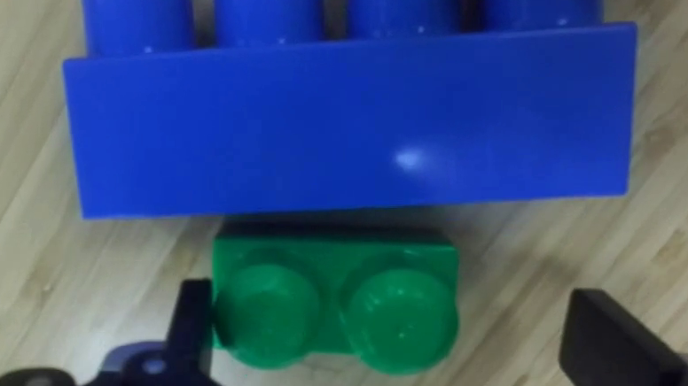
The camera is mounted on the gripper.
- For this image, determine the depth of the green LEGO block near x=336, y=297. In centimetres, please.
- Close to 15.9 centimetres.
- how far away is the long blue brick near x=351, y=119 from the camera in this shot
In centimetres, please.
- Somewhere near 14.4 centimetres.
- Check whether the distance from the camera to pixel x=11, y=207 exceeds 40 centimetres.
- no
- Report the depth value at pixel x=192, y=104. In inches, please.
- That's 5.6 inches.
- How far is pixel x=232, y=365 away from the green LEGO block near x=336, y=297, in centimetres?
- ~4.6 centimetres
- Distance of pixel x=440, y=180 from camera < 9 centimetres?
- no
